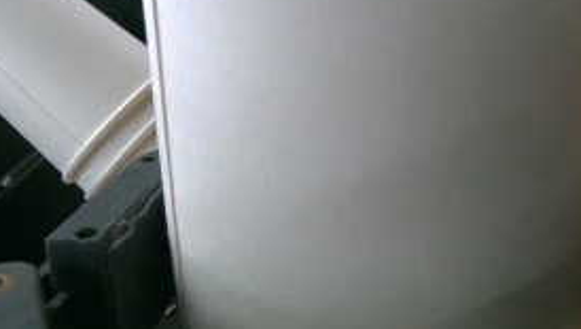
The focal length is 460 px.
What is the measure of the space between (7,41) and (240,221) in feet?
0.719

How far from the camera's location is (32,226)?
4.376 ft

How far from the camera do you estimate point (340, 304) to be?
0.203ft

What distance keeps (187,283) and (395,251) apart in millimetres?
34

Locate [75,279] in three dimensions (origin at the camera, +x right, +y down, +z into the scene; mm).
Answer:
(-30, 16, 69)

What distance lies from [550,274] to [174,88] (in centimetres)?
5.7

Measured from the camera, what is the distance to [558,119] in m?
0.051

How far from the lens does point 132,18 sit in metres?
1.782

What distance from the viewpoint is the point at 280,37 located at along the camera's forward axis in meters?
0.050

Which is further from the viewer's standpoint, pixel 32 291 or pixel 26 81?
pixel 26 81

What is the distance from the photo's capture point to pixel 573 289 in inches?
2.53

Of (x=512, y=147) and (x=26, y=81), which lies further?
(x=26, y=81)

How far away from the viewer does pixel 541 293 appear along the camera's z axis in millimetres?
62

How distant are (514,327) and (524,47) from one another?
0.130 feet

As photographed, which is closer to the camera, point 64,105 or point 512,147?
point 512,147

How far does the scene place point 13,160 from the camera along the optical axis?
1341 mm

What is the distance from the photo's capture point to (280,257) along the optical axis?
62 mm

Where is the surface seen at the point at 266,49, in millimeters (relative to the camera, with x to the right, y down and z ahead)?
(-3, -13, 52)

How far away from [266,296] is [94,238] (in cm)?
2.5

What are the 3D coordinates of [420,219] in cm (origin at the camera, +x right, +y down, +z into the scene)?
(1.6, 0.7, 5.6)

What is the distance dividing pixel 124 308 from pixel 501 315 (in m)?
0.054
